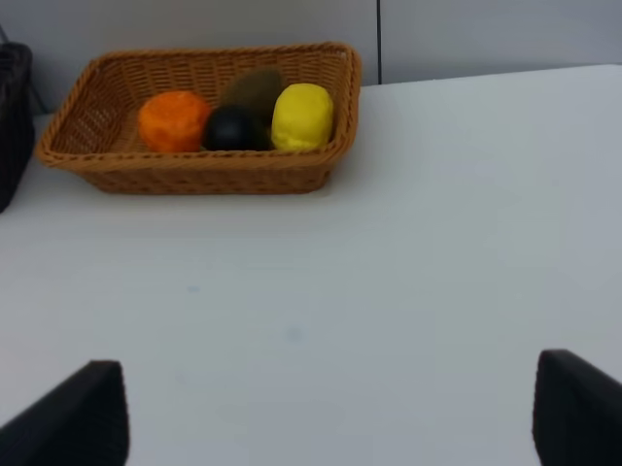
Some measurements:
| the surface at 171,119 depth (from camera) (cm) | 54.8 |
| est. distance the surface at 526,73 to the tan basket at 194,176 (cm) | 38.1 |
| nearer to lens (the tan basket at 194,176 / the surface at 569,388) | surface at 569,388 |
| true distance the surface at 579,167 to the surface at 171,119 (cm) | 38.0 |
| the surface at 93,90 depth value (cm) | 62.7 |
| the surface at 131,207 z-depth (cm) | 57.2 |
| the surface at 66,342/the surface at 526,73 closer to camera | surface at 66,342 |
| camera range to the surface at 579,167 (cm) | 54.4 |
